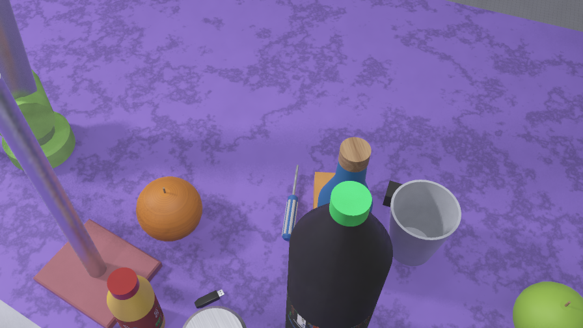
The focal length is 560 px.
**Question:** From this vantage point, how far off is the cup near column 421, row 218? In centimeters, please. Roughly is fine.
**Answer:** 73

**Question:** Check whether the distance from the camera to the plug near column 209, row 299 exceeds 170cm. (Y/N)
**Answer:** N

**Question:** what's the real distance the plug near column 209, row 299 to the cup near column 421, row 218
In centimeters, please. Roughly is fine.
**Answer:** 29

**Question:** Tell me if the bottle near column 133, row 300 is nearer to the camera than 120cm. (Y/N)
**Answer:** Y

